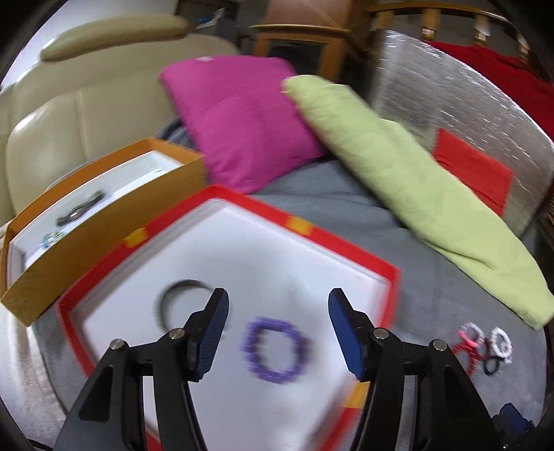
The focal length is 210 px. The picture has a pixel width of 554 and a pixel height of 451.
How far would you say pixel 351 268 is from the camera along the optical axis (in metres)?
0.234

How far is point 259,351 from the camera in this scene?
0.515ft

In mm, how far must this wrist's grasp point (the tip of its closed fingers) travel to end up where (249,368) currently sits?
74

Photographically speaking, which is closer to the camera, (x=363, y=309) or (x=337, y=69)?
(x=363, y=309)

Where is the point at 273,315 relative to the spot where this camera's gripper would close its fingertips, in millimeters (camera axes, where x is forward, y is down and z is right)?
(54, 35, -2)

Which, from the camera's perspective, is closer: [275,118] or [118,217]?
[118,217]

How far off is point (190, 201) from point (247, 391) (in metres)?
0.229

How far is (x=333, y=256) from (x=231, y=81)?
374 mm

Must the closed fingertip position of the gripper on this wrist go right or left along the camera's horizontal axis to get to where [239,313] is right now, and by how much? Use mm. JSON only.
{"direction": "left", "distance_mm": 33}

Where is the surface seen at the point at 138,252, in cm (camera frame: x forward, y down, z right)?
(20.9, 1.7, -16.0)

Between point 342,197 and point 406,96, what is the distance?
2.352ft

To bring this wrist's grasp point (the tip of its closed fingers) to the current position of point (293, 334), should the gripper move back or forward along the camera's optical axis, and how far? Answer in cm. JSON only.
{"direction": "forward", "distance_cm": 3.6}

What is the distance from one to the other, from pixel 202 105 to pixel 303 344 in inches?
15.38

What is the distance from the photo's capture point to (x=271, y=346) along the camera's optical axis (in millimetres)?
161

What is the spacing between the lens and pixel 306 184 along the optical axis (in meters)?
0.368

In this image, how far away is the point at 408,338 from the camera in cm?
18.9

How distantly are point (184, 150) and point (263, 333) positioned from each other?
0.948ft

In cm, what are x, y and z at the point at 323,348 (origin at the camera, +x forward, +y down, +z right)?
(16.6, 9.7, 4.1)

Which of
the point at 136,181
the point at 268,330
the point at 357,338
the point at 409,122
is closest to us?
the point at 357,338

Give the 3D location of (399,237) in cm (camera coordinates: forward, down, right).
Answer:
(31.6, 0.0, 20.7)

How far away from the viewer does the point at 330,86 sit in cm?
32.4

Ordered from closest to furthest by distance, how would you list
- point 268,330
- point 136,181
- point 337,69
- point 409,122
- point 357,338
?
point 357,338 → point 268,330 → point 136,181 → point 337,69 → point 409,122

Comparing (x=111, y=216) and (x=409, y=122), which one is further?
(x=409, y=122)

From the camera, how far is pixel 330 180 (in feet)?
1.280

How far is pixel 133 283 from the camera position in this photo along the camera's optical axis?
0.184m

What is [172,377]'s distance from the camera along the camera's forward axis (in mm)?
51

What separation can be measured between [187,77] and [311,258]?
1.365 ft
